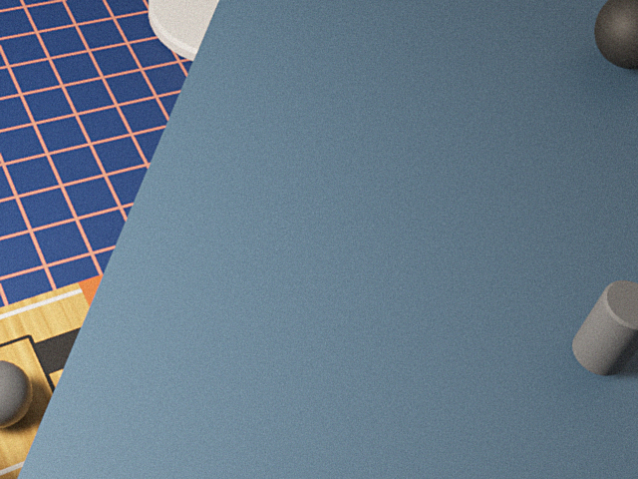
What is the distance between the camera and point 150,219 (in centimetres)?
42.6

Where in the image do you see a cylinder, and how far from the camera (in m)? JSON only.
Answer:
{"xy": [609, 330], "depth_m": 0.393}

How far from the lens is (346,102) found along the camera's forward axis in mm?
488

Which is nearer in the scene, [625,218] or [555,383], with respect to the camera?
[555,383]

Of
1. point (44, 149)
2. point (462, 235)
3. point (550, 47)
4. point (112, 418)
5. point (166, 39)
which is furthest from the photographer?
point (166, 39)

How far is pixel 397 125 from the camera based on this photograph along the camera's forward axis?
0.48 meters

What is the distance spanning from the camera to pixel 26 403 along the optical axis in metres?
0.61

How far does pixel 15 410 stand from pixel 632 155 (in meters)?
0.37

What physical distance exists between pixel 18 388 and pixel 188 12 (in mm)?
383

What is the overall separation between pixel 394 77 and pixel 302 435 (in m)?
0.20

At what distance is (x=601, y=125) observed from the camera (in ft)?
1.66

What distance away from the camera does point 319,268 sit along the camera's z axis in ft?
1.39

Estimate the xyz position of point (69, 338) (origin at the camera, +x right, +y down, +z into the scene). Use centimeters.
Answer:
(-16.0, 6.4, 66.9)

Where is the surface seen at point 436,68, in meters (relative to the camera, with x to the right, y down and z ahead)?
(0.058, -0.084, 0.513)

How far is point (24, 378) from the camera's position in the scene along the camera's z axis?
0.61 metres

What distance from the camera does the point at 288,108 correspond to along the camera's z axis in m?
0.48

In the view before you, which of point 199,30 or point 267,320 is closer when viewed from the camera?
point 267,320

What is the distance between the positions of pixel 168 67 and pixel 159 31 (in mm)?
34
